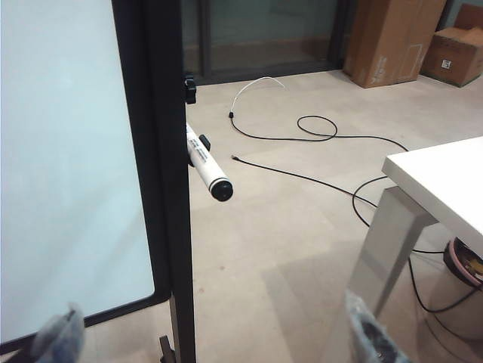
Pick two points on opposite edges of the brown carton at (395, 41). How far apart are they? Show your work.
True span ~ 52.8 cm
Opposite edges: (352, 32), (426, 48)
Span in pixels = sqrt((426 - 352)**2 + (48 - 32)**2) = 76 px
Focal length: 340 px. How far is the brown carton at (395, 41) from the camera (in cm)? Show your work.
Distance = focal length * true span / span in pixels = 340 * 52.8 / 76 = 236.2 cm
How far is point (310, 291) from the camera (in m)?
1.14
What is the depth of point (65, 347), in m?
0.09
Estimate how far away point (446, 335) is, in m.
1.06
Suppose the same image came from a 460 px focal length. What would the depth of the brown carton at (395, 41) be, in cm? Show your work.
Distance = focal length * true span / span in pixels = 460 * 52.8 / 76 = 319.6 cm
